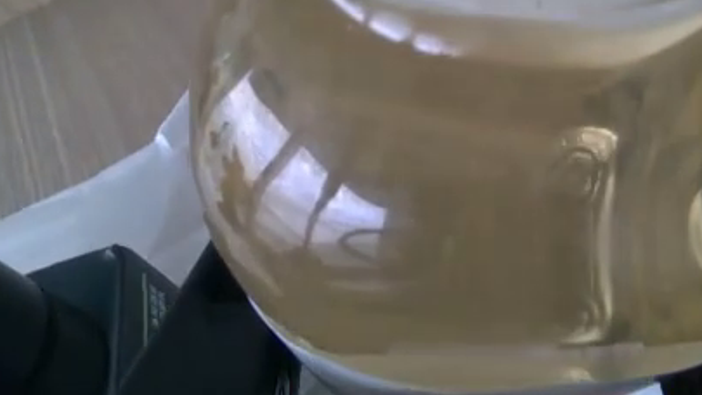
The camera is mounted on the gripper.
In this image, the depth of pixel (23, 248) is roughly 21.0cm.
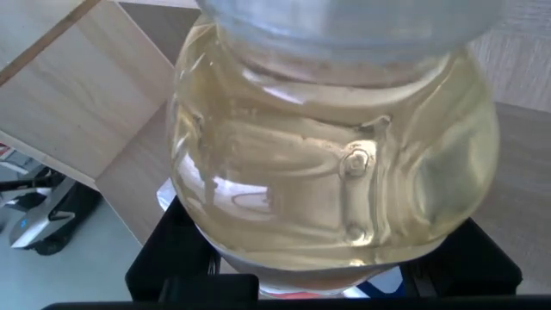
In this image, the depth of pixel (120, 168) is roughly 64.3cm.
